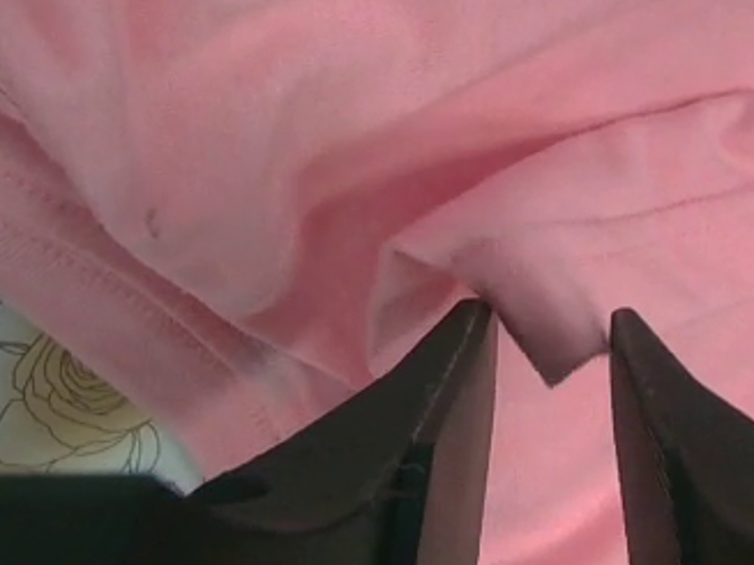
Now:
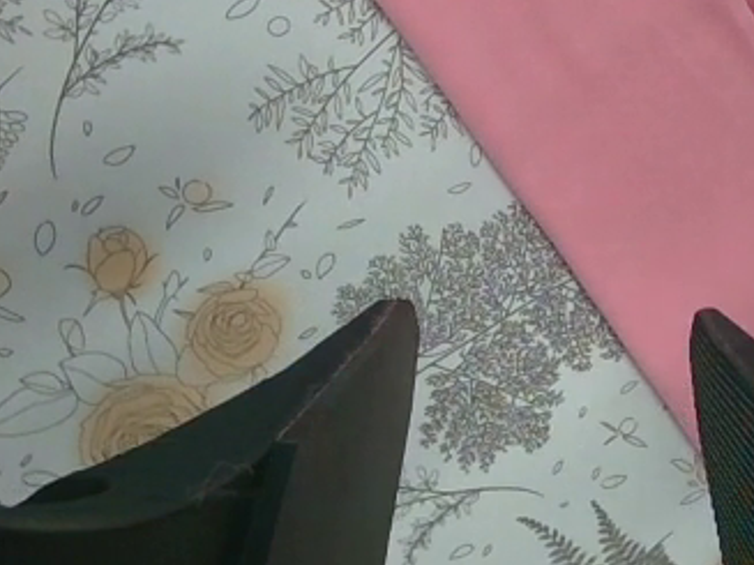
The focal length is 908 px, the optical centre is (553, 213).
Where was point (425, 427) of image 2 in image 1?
hidden
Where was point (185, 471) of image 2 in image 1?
on the gripper
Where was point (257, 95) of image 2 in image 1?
out of view
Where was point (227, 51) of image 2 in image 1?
out of view
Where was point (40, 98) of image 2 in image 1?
out of view
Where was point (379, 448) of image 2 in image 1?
on the gripper
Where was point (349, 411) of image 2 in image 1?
on the gripper
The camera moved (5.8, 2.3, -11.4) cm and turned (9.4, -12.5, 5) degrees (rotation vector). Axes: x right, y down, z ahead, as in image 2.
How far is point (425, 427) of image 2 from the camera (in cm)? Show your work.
Same point in image 1: hidden, so can't triangulate
Depth by eye ≈ 30.1 cm
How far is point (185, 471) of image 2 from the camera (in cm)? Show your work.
Same point in image 1: it moves with the camera, so can't triangulate
Depth by eye ≈ 7.9 cm
